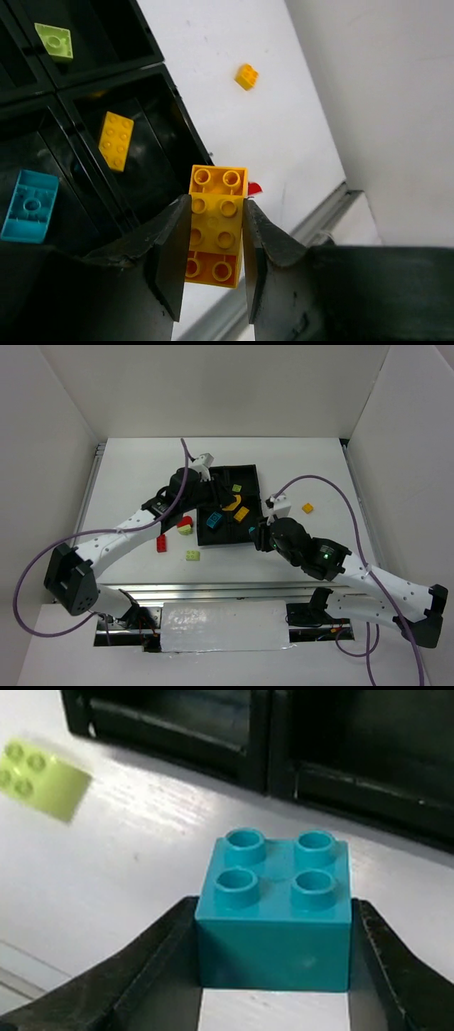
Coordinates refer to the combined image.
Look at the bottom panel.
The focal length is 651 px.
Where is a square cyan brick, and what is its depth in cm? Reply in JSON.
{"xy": [274, 891], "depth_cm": 13.7}
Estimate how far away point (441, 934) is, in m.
0.335
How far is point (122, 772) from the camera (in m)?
0.383
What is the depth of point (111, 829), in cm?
37.8
